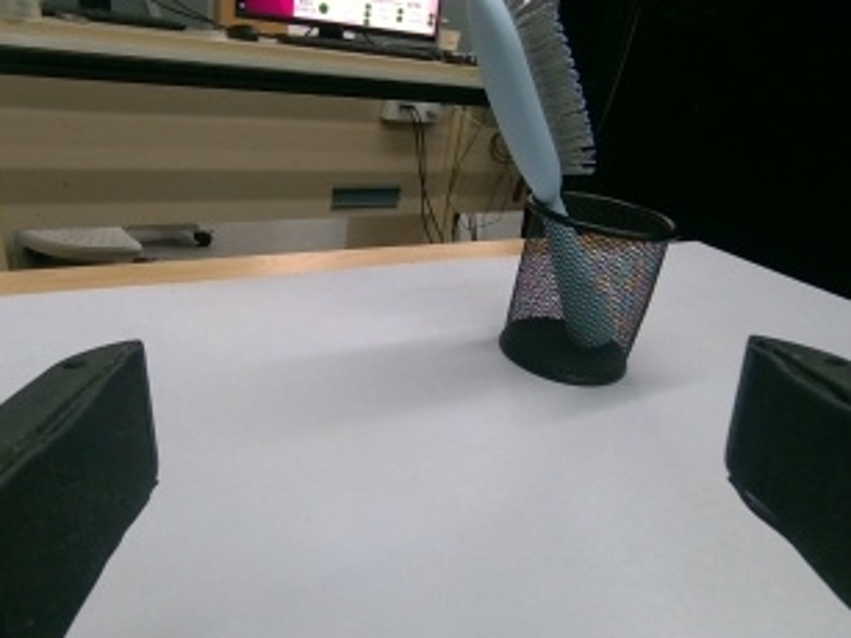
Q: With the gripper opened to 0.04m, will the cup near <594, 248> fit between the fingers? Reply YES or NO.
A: NO
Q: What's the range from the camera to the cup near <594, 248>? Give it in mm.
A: 328mm
